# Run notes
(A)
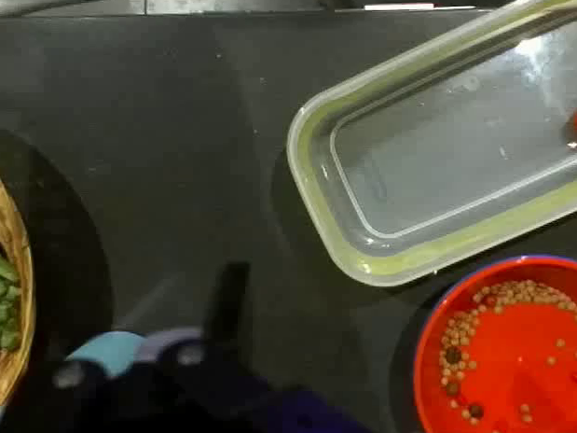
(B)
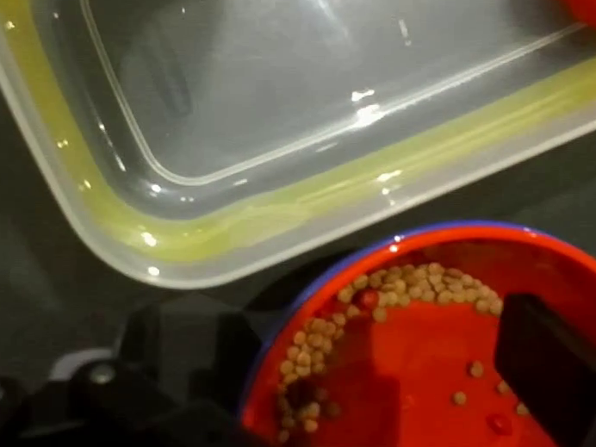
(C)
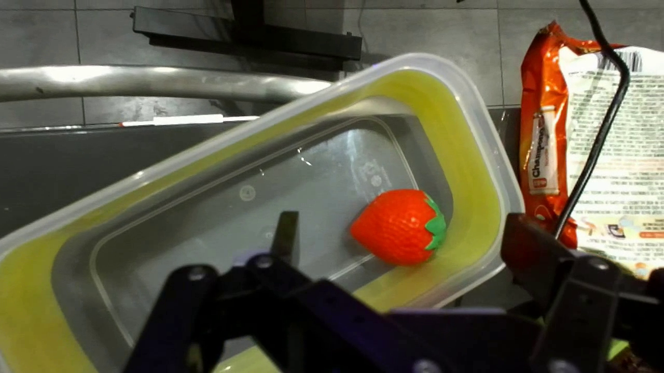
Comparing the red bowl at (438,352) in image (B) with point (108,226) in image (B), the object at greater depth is the red bowl at (438,352) in image (B).
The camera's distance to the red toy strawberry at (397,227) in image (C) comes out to 197 millimetres.
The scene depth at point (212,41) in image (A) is 428 millimetres.
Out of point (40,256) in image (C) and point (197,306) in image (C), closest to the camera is point (197,306) in image (C).
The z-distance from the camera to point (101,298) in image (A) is 455 millimetres.
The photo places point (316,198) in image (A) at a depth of 385 millimetres.
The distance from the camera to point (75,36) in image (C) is 939 millimetres.
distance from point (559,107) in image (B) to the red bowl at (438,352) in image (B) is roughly 98 millimetres
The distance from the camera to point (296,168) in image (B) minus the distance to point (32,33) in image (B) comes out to 36 millimetres.
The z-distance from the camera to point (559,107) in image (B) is 193 millimetres.
